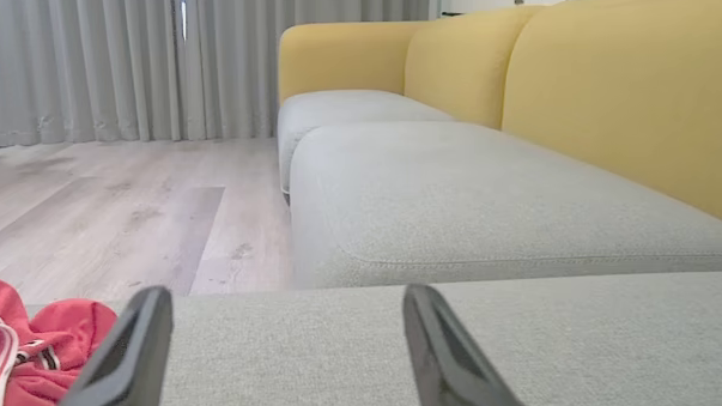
Of the surface at x=569, y=105 and the surface at x=345, y=334, the more distant from the viewpoint is the surface at x=569, y=105.
Judging by eye, the surface at x=298, y=181 is 1.3 m from the camera.
The camera depth at the surface at x=116, y=55 is 3.5 m.
The surface at x=499, y=207 lies at a distance from the surface at x=298, y=181 of about 0.6 m.
The camera is separated from the surface at x=554, y=183 by 0.9 m.
The vector from the surface at x=167, y=110 to the surface at x=554, y=183 has a length of 3.2 m.
Measured from the camera, the farther of the surface at x=167, y=110 and the surface at x=499, y=207 is the surface at x=167, y=110.
